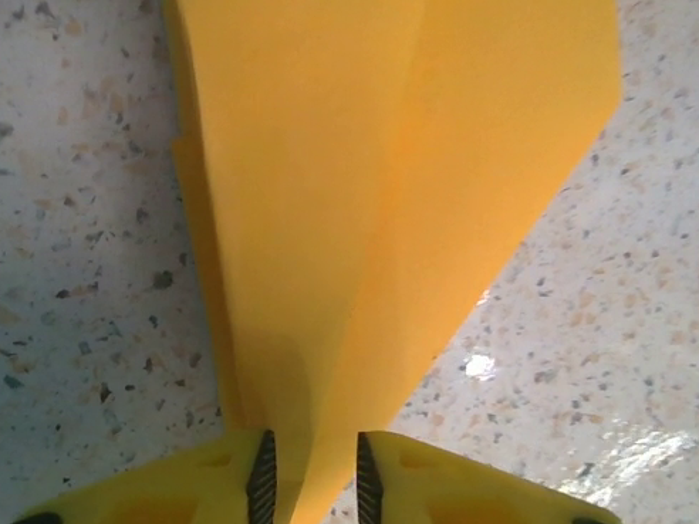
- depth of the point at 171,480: 7 centimeters
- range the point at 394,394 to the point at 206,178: 6 centimeters
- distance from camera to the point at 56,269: 9 centimeters
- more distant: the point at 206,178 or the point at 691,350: the point at 691,350
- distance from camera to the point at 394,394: 11 centimeters
